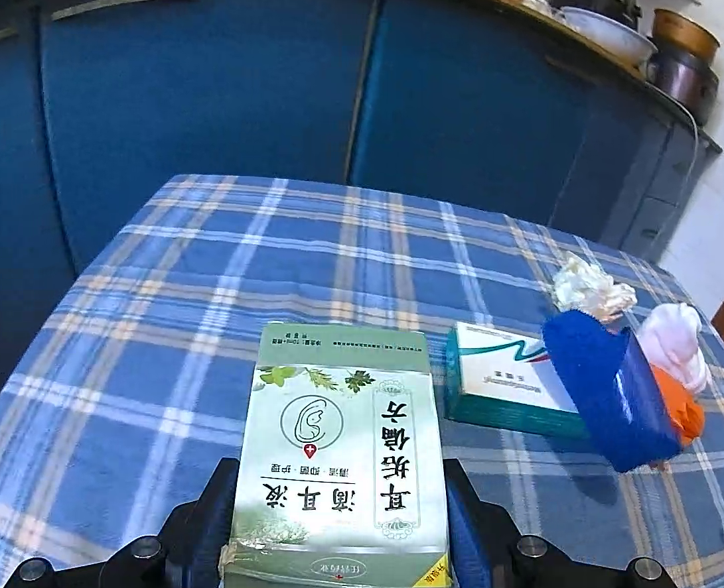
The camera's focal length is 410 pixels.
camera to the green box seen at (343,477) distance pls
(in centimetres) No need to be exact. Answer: It's roughly 10 centimetres from the lens.
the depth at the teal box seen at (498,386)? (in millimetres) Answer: It's roughly 173 millimetres from the lens.
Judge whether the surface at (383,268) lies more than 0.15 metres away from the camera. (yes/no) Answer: Yes.
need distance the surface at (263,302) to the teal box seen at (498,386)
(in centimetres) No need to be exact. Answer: About 13 centimetres, straight-line.
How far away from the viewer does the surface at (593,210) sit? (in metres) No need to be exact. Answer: That's 0.84 metres.
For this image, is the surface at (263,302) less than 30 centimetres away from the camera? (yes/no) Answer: Yes.
